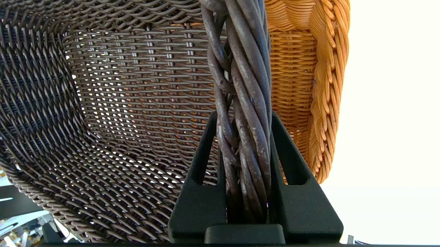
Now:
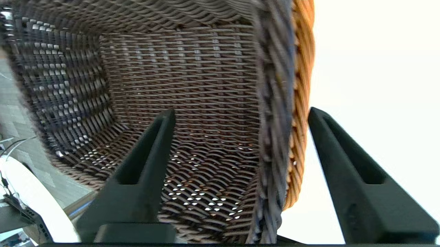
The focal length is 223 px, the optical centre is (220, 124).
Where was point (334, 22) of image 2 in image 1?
[356, 27]
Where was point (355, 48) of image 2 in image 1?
[373, 50]
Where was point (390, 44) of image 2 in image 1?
[404, 47]
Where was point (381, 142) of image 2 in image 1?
[393, 132]
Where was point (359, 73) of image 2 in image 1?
[376, 72]
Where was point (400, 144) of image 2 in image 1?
[411, 134]
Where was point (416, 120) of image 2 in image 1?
[426, 113]
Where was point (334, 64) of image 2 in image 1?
[354, 63]
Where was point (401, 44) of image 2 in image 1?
[415, 47]
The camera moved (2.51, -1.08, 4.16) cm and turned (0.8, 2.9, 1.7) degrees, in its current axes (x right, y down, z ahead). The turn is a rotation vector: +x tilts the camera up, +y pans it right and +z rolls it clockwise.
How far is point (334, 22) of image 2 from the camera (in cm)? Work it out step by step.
In image 1: (356, 27)
Lens distortion: small
Without the rotation = (356, 27) rotated by (-0.8, -2.9, -1.7) degrees = (337, 30)
Parallax in y = 30 - 22 = 8 px, too small to triangulate
Depth ≈ 20.6 cm
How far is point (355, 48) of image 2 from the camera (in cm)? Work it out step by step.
In image 1: (373, 50)
Lens distortion: small
Without the rotation = (373, 50) rotated by (-0.8, -2.9, -1.7) degrees = (354, 52)
Parallax in y = 52 - 48 = 4 px, too small to triangulate
Depth ≈ 20.5 cm
